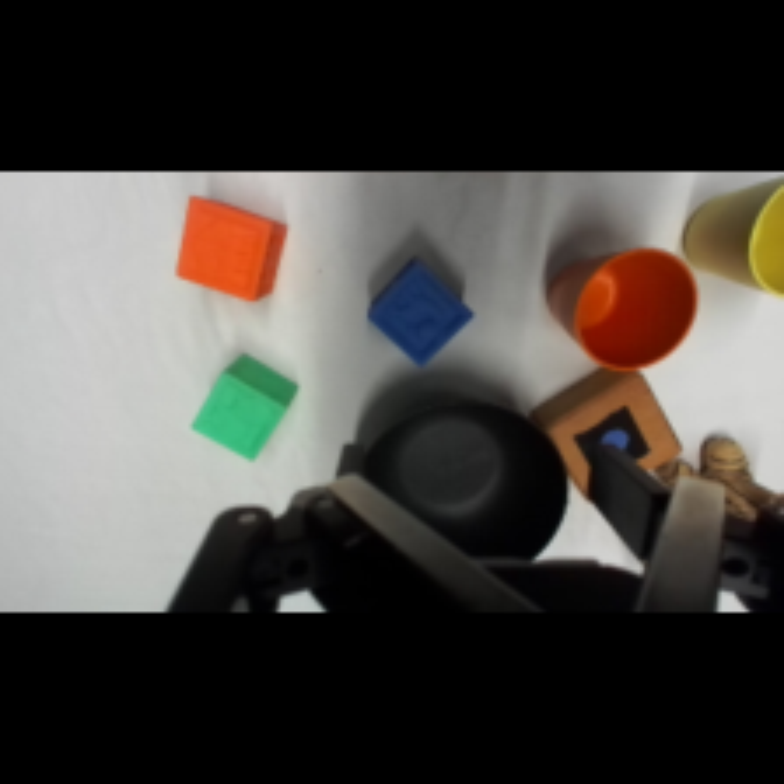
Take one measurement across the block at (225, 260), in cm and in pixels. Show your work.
Physical size ≈ 5.6 cm
Edges: (216, 290), (243, 210)
Size in the image = √((243 - 216)² + (290 - 210)²) = 84 px
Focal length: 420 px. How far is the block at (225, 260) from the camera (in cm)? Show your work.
Depth = focal length × physical size / size in the image = 420 × 5.6 / 84 = 28.0 cm
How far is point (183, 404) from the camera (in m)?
0.376
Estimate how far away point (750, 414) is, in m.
0.385
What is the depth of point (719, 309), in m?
0.354
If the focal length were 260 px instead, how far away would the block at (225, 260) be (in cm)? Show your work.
Depth = focal length × physical size / size in the image = 260 × 5.6 / 84 = 17.3 cm
